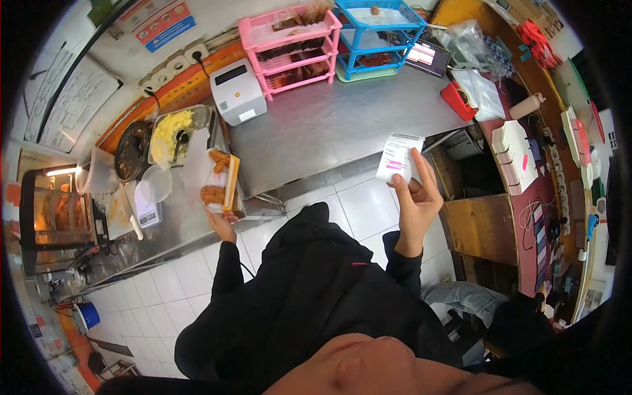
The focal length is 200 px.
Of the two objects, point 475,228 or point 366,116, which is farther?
point 475,228

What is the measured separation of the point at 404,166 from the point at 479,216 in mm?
1131

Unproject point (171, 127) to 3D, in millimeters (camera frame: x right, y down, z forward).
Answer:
(-597, -314, 653)

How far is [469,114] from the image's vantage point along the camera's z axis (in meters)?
0.71

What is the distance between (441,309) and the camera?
150.5cm

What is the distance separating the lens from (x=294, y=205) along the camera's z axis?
59.68 inches

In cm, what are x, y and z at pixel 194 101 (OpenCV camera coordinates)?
(-58.3, -49.2, 77.7)

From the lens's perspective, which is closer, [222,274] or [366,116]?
[222,274]

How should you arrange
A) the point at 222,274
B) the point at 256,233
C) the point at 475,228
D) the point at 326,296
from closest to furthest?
the point at 326,296 → the point at 222,274 → the point at 475,228 → the point at 256,233

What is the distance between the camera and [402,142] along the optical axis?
0.28 m

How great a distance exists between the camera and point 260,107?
710 millimetres

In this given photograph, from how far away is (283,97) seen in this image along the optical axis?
79.7 centimetres

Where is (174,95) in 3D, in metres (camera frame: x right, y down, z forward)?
(-0.661, -0.506, 0.693)

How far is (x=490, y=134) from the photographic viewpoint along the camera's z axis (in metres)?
0.71

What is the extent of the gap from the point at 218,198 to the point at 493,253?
148.1 cm

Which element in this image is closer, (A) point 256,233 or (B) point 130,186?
(B) point 130,186

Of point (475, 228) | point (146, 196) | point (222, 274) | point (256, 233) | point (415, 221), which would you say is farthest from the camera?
point (256, 233)

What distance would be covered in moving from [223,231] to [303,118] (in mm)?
541

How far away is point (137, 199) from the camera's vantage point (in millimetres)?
637

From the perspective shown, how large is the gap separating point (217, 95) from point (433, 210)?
2.443 ft

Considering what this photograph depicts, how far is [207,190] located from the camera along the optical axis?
22.84 inches

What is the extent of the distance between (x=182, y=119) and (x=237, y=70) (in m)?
0.30

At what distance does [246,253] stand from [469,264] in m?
1.84
